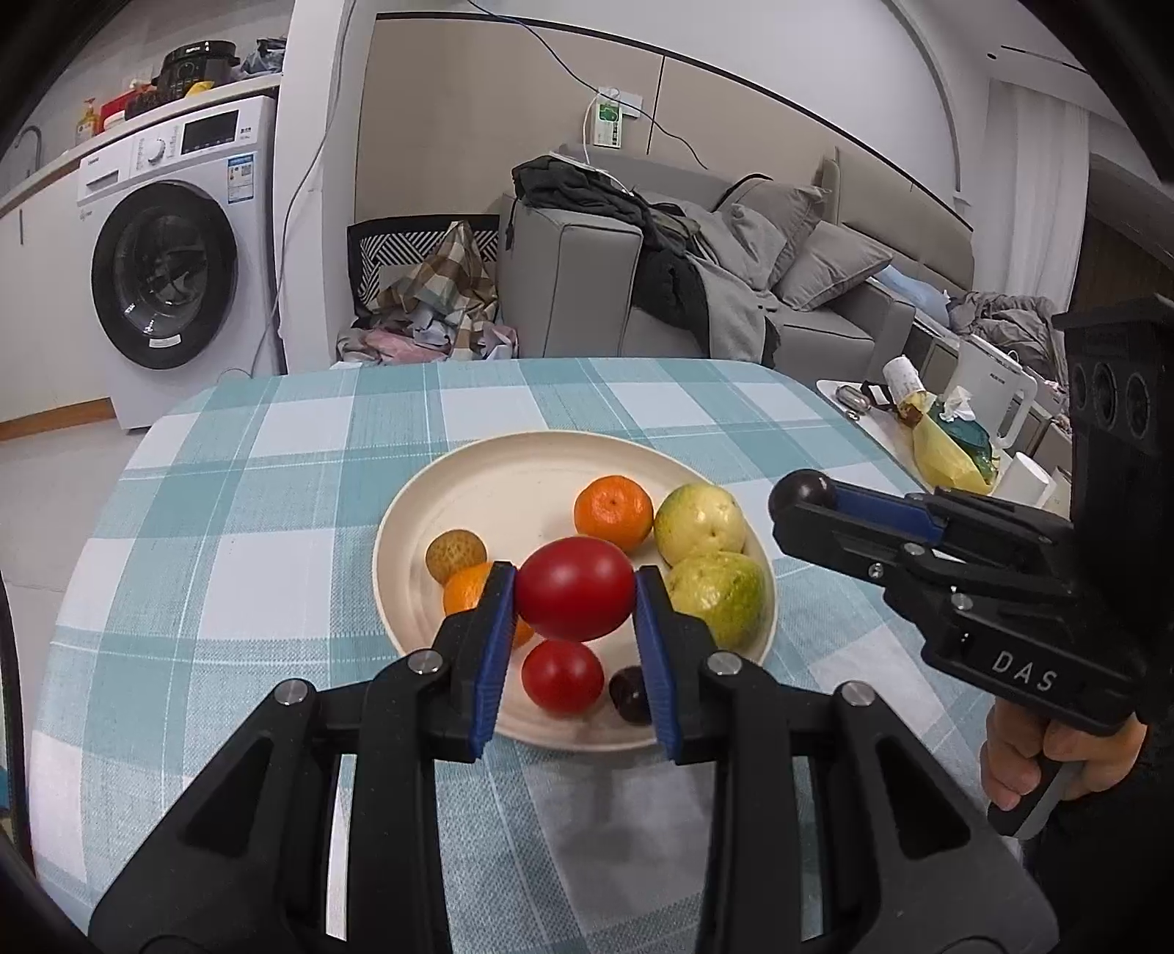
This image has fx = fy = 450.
**To find the checked cloth at (221,577) in a copy of this photo rotated 180 degrees, should you look on the right or left?**
Right.

**Does dragging the checked cloth at (221,577) leftward take it away from the middle of the image?**
Yes.

